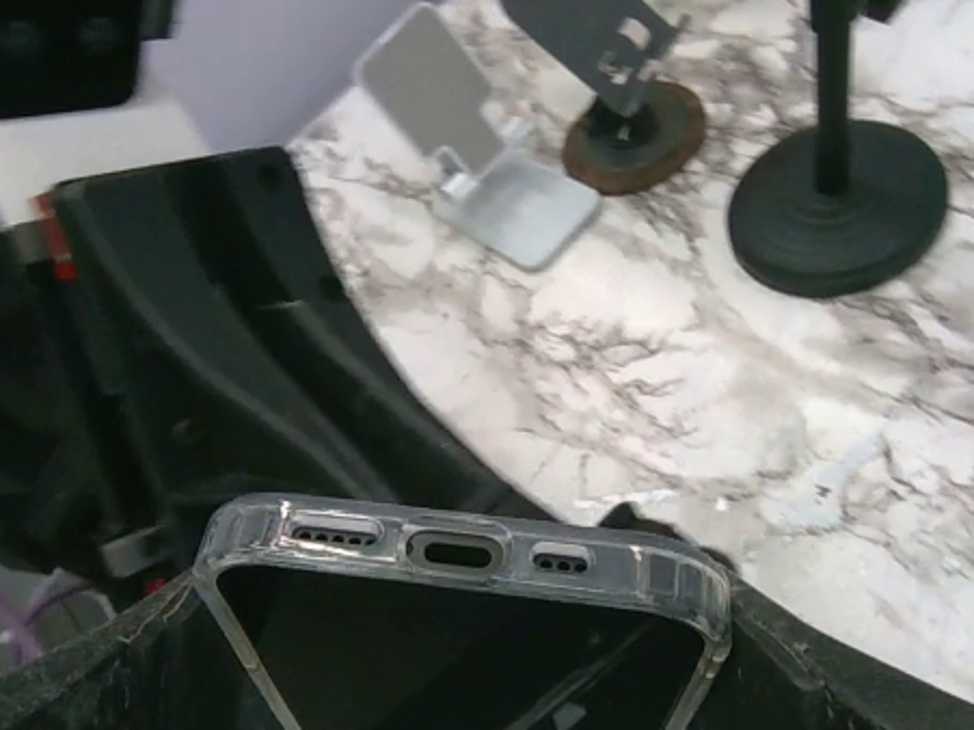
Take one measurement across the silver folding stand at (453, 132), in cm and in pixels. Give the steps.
True size ≈ 15.5 cm
Endpoints: (377, 46), (558, 251)
Size in the image = √((558 - 377)² + (251 - 46)²) = 273 px
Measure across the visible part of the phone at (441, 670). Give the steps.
True size ≈ 7.2 cm
Endpoints: (234, 647), (702, 699)
Size in the image = √((702 - 234)² + (699 - 647)²) = 471 px
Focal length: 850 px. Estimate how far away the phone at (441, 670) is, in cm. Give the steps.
Distance from the camera = focal length × true size / size in the image = 850 × 7.2 / 471 = 13.0 cm
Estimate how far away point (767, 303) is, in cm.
44.8
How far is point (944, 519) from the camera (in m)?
0.365
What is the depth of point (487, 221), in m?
0.547
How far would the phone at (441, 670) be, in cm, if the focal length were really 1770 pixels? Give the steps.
Distance from the camera = focal length × true size / size in the image = 1770 × 7.2 / 471 = 27.1 cm
